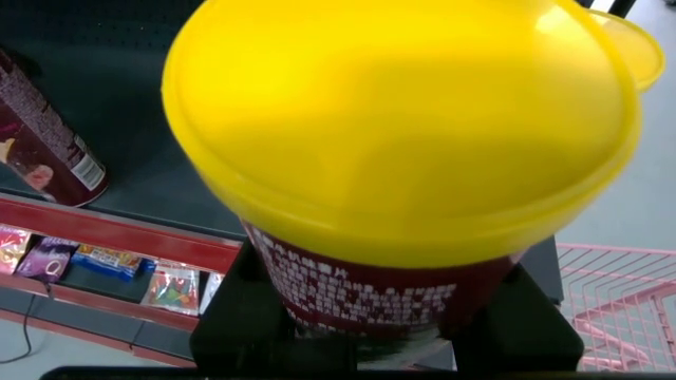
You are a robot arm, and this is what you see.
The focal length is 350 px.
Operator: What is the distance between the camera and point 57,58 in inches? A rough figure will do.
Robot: Approx. 22 inches
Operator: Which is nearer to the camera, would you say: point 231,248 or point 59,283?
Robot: Point 231,248
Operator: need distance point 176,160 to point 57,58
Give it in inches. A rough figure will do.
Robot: Approx. 14 inches
